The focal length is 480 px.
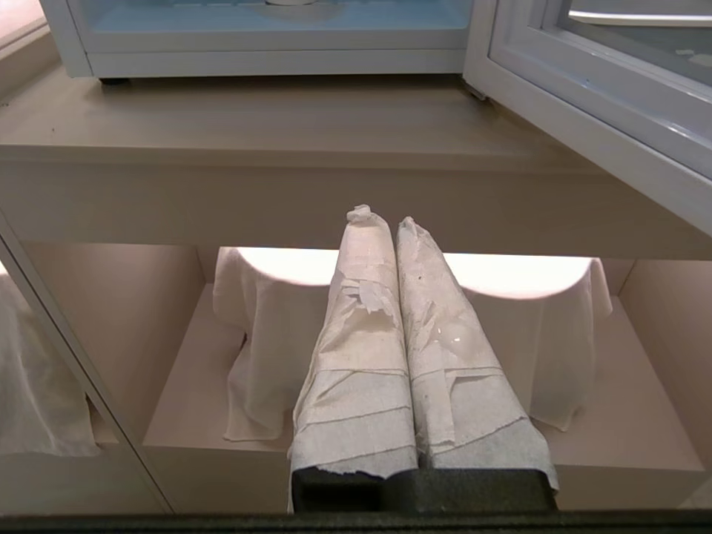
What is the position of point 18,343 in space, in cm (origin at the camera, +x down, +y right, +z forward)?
(10.7, -47.3, 66.7)

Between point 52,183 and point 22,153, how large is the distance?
0.101ft

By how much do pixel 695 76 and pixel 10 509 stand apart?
3.840ft

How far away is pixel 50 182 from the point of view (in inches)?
15.36

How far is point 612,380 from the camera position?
31.18 inches

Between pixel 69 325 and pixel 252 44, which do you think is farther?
pixel 69 325

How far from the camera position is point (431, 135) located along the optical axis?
37.3cm

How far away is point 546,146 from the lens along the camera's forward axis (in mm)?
358

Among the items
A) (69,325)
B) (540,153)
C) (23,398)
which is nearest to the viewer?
(540,153)

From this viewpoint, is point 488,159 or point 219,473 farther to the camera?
point 219,473

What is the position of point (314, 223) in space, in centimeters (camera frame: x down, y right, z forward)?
(-3.6, -3.5, 40.6)

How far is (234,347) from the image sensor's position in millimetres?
833

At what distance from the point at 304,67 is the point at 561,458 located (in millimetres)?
635

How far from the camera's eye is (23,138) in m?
0.369

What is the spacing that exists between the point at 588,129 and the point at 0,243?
503 mm

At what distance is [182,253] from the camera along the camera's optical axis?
2.737 ft

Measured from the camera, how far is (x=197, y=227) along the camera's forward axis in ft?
1.362

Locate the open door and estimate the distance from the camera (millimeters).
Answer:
(653, 119), 252 millimeters
